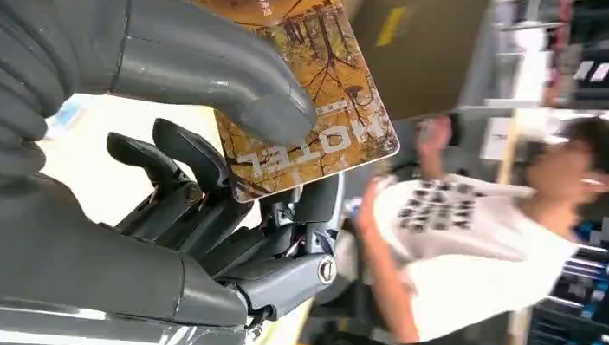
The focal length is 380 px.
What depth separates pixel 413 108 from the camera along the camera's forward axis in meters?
0.379

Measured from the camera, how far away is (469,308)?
2.497 feet

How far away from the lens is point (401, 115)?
1.264ft

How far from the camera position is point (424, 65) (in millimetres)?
410

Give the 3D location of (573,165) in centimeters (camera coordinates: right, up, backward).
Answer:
(53.4, 1.3, -74.0)

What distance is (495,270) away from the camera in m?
0.757

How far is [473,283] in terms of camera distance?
75.8cm

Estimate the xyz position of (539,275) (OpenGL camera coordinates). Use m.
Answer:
(0.474, -0.208, -0.747)

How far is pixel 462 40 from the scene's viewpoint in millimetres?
388

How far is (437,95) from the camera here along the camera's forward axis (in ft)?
1.197

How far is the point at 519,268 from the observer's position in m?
0.753
